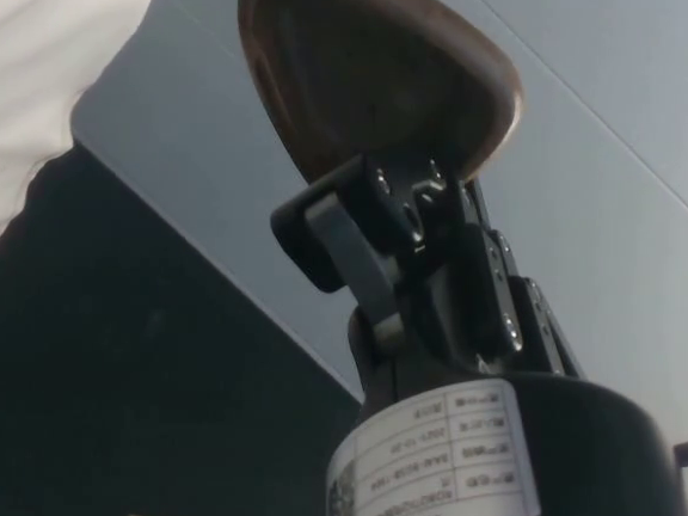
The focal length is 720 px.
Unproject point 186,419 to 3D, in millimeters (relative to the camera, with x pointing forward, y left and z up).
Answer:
(1428, 308, -318)

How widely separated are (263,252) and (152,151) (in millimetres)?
304

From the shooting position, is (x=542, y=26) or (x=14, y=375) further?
(x=14, y=375)

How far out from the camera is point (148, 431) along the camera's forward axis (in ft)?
4.573

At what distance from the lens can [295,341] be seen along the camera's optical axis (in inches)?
61.91

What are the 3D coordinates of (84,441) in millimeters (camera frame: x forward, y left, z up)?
(1341, 476, -336)

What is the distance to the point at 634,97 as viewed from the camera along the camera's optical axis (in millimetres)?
1130

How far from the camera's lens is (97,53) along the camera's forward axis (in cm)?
78.7

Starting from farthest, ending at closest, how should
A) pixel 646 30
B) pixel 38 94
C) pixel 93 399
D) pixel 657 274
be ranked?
1. pixel 93 399
2. pixel 657 274
3. pixel 646 30
4. pixel 38 94

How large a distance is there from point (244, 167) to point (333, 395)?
1.694ft

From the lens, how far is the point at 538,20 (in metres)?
1.142

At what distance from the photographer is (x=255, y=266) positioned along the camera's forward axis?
59.51 inches

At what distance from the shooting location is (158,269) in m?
1.497

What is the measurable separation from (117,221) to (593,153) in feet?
3.027

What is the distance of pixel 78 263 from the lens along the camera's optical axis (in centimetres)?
142.2

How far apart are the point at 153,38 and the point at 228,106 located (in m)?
0.190

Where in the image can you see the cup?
(373, 78)

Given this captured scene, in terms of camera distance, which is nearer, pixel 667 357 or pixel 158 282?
pixel 667 357
